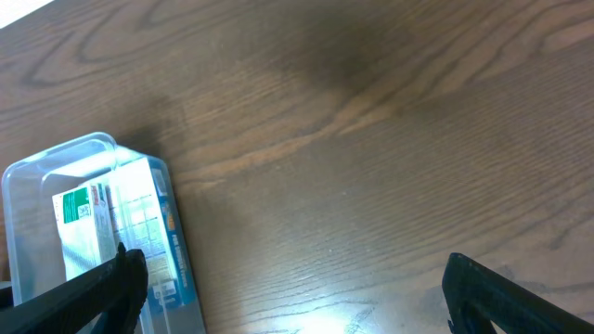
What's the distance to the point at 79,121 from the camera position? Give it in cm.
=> 40.4
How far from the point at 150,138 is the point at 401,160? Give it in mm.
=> 303
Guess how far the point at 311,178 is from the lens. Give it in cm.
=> 33.6
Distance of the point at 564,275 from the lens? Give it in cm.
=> 28.0
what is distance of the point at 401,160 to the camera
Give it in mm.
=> 319
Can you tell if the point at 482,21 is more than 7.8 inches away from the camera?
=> yep
